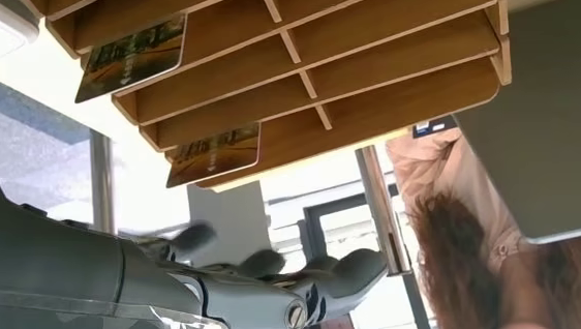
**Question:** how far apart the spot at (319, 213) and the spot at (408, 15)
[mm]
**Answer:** 3786 mm

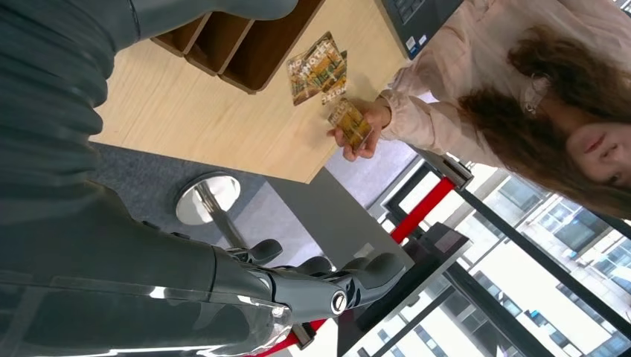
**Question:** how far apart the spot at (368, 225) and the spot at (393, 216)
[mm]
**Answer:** 2787 mm

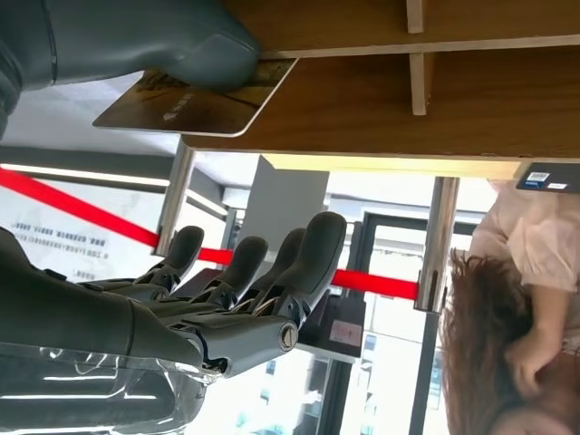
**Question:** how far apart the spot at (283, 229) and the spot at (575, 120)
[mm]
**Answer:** 921 mm

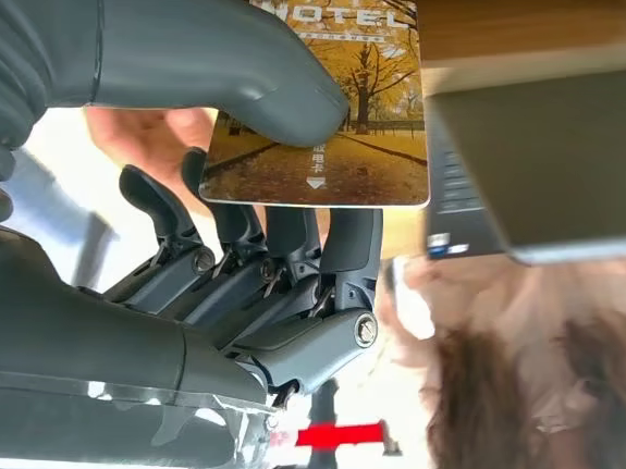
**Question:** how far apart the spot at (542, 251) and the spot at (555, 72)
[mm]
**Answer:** 268 mm

